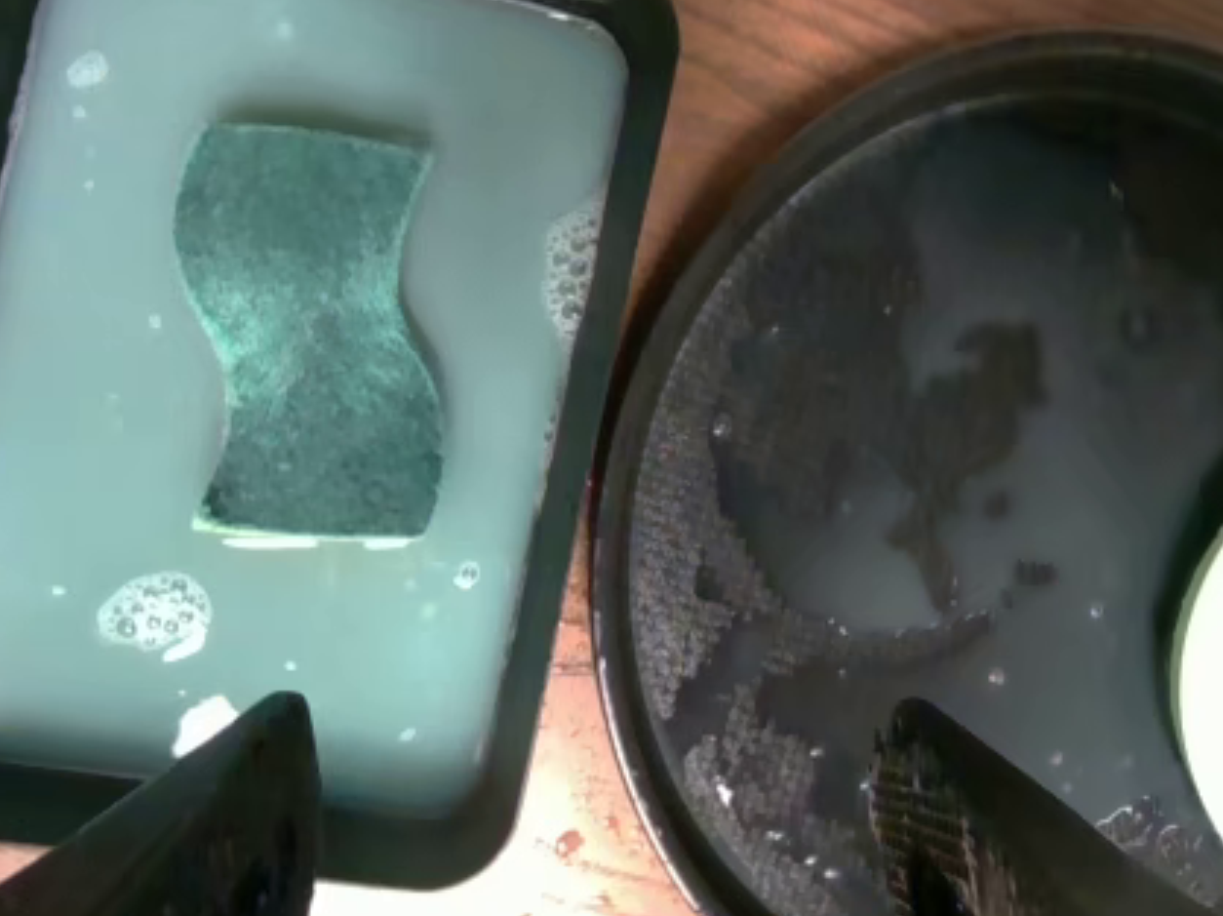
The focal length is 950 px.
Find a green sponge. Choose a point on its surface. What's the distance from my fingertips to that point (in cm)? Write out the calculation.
Where the fingertips would meet: pixel (588, 749), depth ≈ 9.5 cm
Green sponge: pixel (294, 203), depth ≈ 27.2 cm
Forward = object depth − fingertip depth = 27.2 − 9.5 = 17.7 cm
Right of the fingertips ≈ -8.6 cm
Down from the fingertips ≈ -9.4 cm
Straight-line distance = √(forward² + right² + down²) = √(17.7² + (-8.6)² + (-9.4)²) = 21.8 cm
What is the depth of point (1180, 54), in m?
0.333
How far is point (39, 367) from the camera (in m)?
0.275
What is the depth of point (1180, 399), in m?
0.347
